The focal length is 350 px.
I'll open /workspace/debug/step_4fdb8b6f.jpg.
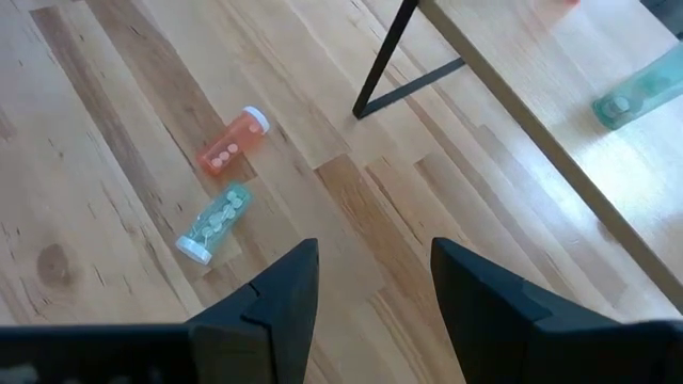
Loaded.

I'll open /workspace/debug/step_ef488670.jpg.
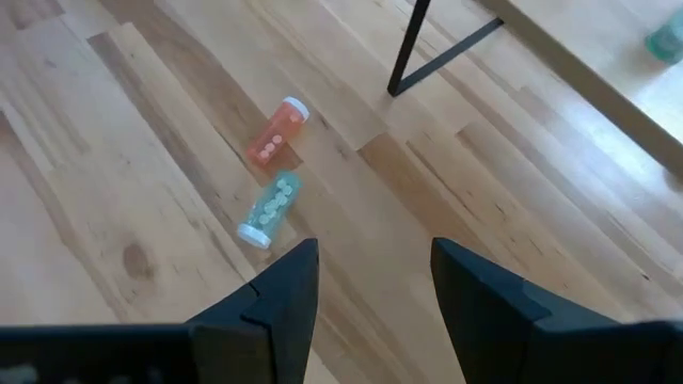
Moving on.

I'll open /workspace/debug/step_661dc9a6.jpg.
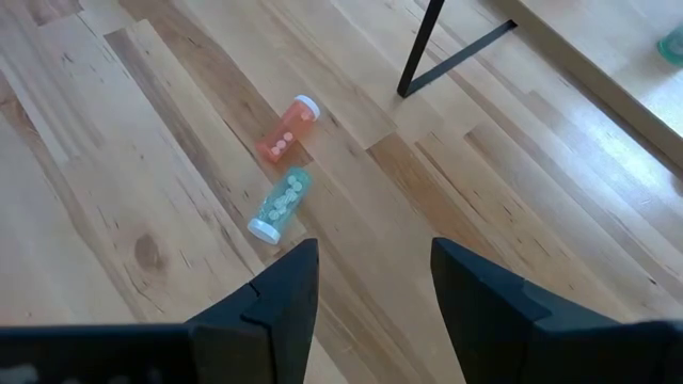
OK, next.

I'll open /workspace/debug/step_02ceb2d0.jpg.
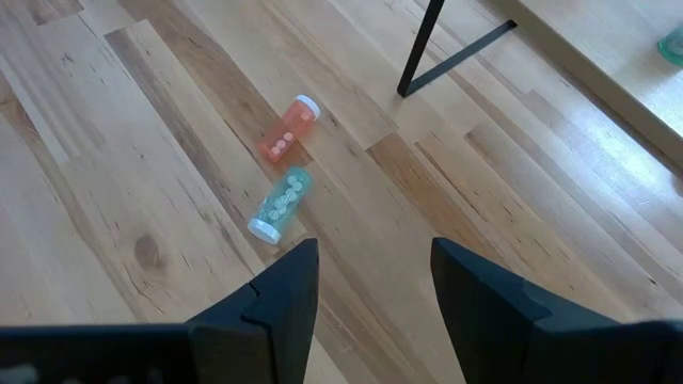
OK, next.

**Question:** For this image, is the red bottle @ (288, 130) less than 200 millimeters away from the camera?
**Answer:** nope

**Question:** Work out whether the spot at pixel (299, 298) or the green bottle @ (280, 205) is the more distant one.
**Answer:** green bottle @ (280, 205)

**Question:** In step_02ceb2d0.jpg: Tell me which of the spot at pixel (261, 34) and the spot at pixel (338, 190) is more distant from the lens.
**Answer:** spot at pixel (261, 34)

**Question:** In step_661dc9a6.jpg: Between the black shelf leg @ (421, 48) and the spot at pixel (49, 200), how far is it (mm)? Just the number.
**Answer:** 326

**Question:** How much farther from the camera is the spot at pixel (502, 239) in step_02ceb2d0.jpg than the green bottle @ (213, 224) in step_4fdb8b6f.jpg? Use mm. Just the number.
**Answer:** 49

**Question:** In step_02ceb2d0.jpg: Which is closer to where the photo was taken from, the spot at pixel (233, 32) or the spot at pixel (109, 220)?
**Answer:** spot at pixel (109, 220)

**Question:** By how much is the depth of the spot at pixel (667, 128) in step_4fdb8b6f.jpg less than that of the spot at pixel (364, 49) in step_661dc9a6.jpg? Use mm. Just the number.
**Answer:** 137

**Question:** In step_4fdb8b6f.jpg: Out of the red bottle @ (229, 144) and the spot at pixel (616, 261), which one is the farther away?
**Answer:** spot at pixel (616, 261)

